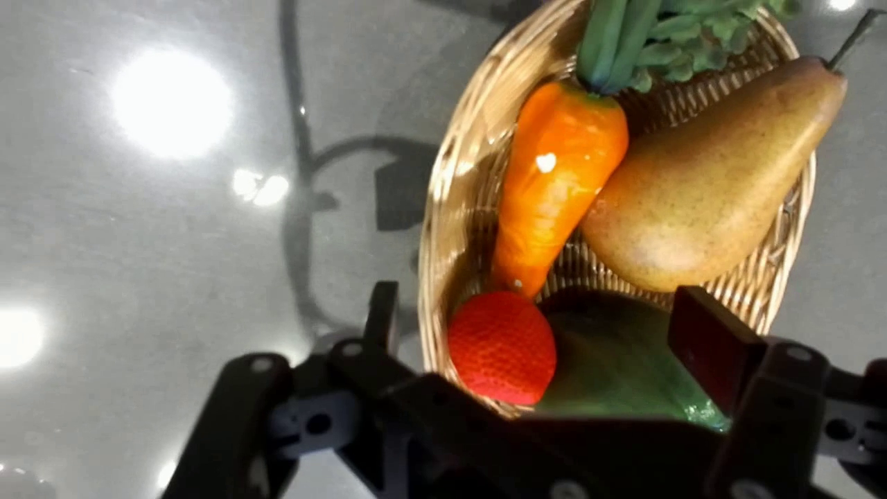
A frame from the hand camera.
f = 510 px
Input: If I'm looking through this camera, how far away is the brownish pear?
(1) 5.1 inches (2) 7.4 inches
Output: 2
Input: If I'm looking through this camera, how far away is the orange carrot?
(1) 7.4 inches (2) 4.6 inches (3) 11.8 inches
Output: 1
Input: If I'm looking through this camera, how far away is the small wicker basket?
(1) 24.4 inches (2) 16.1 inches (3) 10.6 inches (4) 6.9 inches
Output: 4
